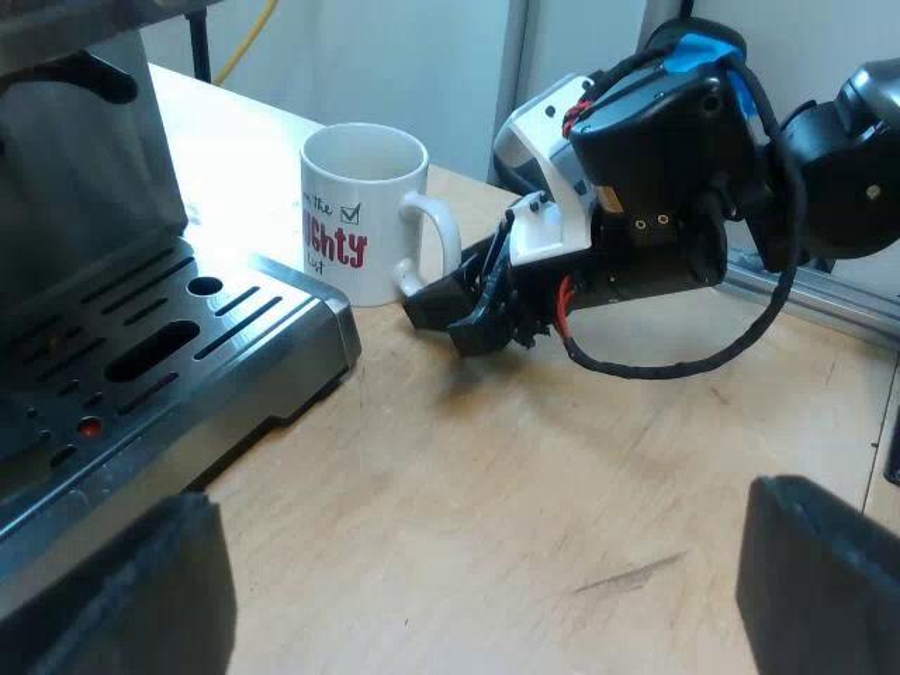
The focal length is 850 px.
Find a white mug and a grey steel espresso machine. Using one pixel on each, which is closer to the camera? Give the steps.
White mug: pixel (367, 238), depth ≈ 53.0 cm
Grey steel espresso machine: pixel (155, 355), depth ≈ 43.2 cm
Compare the depths: 43.2 < 53.0
Closer to the camera: grey steel espresso machine
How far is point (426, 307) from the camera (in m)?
0.508
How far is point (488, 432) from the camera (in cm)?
48.5
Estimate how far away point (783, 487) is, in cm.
11.1
